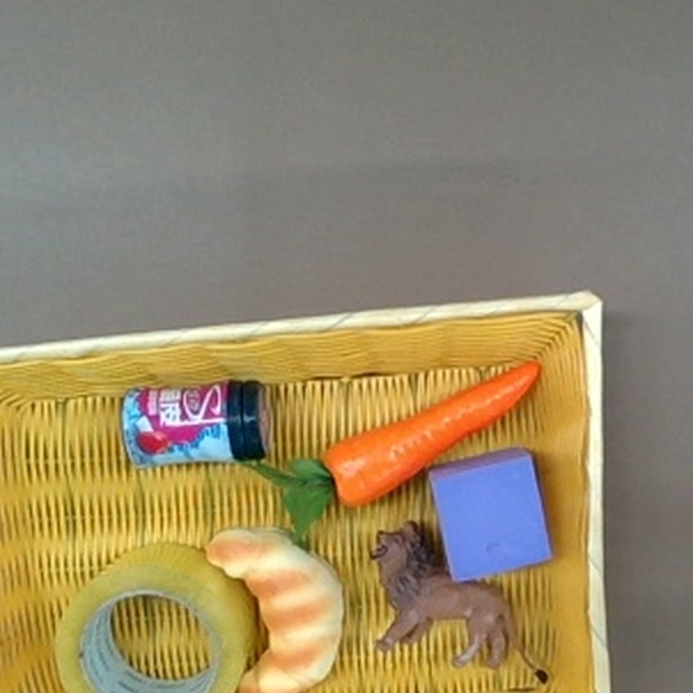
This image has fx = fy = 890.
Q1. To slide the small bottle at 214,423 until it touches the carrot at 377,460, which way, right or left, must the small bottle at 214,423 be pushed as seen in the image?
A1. Right

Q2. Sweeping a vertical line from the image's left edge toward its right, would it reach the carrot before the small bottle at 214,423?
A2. No

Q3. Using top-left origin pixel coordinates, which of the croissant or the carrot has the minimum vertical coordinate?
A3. The carrot

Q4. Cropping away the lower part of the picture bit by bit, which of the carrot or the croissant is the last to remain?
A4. The carrot

